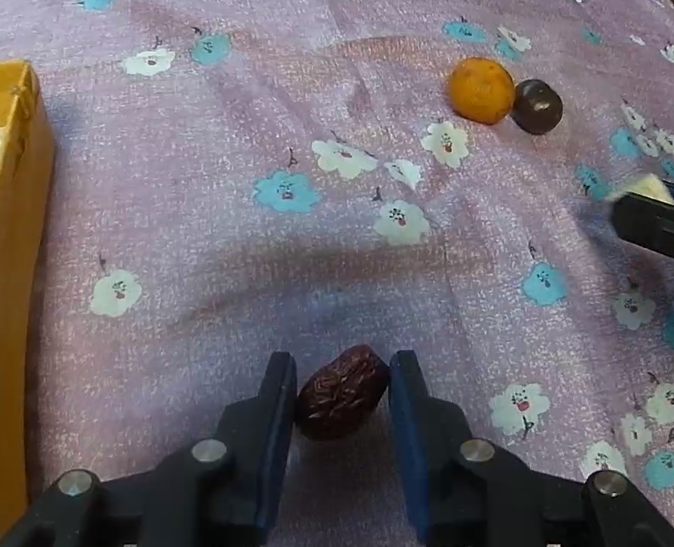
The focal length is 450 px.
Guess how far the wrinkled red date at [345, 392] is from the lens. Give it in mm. 115 mm or so.
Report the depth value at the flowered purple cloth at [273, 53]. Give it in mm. Maybe 196 mm.
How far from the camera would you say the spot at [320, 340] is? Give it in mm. About 143 mm.
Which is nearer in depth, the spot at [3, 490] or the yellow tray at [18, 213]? The spot at [3, 490], I think.
